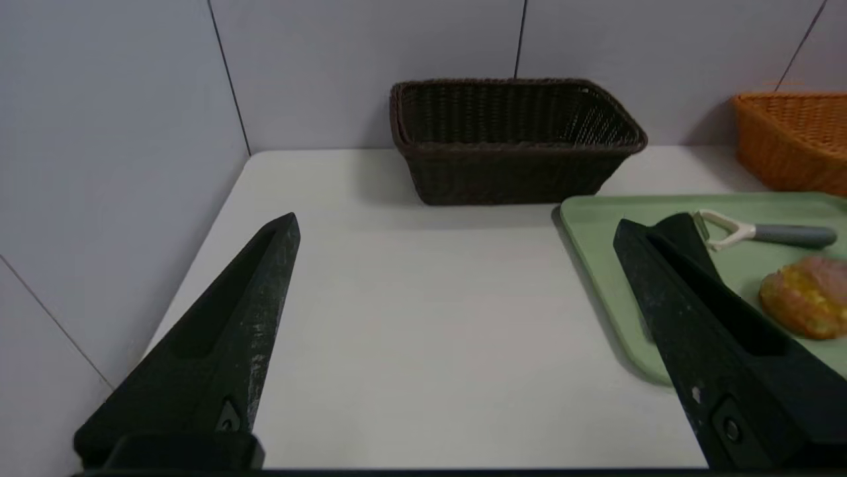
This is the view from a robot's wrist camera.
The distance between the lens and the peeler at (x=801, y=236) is 476 millimeters.
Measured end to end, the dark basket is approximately 285 millimeters.
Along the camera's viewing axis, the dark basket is 461 millimeters out.
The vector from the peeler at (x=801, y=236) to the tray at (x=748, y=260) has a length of 74 millimeters.
